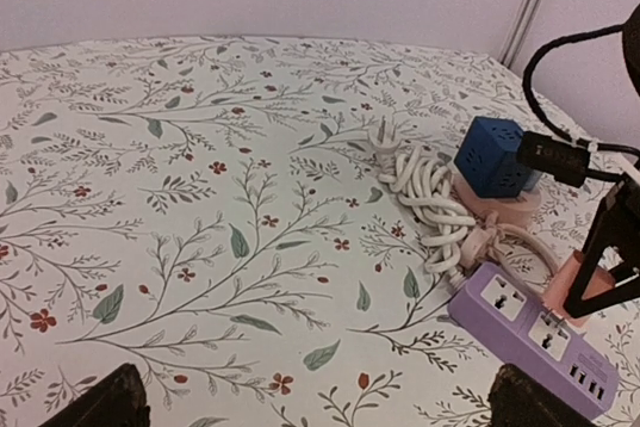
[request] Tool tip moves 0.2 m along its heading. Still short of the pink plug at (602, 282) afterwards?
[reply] nope
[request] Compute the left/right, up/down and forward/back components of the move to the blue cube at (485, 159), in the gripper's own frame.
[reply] In the end effector's frame, the offset from the fingertips to the blue cube at (485, 159) is 0.158 m to the right, 0.042 m down and 0.278 m forward.
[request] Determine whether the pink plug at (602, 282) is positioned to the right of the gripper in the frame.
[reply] yep
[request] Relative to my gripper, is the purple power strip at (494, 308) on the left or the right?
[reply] For the purple power strip, it's right.
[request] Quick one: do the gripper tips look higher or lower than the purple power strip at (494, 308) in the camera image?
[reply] In the camera image, the gripper tips appear lower than the purple power strip at (494, 308).
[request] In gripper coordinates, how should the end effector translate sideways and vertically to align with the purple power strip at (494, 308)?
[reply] The gripper should go 0.131 m to the right and 0.111 m down.
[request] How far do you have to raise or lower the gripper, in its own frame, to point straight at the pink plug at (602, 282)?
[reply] The gripper's vertical error to the pink plug at (602, 282), expressed in its own frame, is 0.073 m down.
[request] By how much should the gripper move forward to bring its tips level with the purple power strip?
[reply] The purple power strip: 0.150 m.
